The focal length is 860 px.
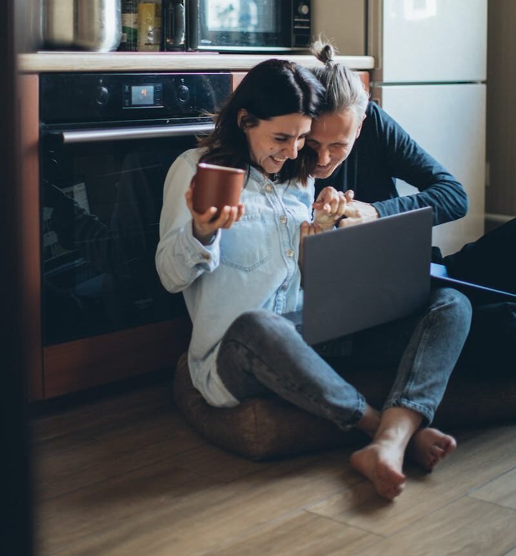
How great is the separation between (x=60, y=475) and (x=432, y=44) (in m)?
1.70

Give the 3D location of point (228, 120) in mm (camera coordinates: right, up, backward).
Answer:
(-60, 319, -1748)

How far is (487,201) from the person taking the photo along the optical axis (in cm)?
311

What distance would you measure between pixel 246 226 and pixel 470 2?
4.57 ft

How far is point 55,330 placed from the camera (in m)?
1.88

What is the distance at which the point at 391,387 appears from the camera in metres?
1.80

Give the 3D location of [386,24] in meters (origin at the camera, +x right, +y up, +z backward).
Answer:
(0.36, 0.72, -2.44)

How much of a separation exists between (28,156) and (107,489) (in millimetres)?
673

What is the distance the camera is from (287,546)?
1321 millimetres

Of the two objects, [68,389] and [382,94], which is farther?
[382,94]

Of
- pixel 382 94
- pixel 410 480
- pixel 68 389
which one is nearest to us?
pixel 410 480

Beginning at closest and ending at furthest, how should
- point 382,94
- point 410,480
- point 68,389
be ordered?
point 410,480, point 68,389, point 382,94

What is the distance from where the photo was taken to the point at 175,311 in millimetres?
2104

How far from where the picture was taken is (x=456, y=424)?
181 cm

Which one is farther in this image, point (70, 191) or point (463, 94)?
point (463, 94)

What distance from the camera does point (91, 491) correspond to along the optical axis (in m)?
1.53

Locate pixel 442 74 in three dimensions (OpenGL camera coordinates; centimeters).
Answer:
(56, 62, -263)

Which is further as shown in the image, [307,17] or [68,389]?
[307,17]

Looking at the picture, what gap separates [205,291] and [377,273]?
348 mm

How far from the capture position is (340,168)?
2068mm

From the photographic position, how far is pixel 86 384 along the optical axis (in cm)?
195

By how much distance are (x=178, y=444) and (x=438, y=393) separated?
21.0 inches

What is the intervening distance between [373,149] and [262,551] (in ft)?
3.66
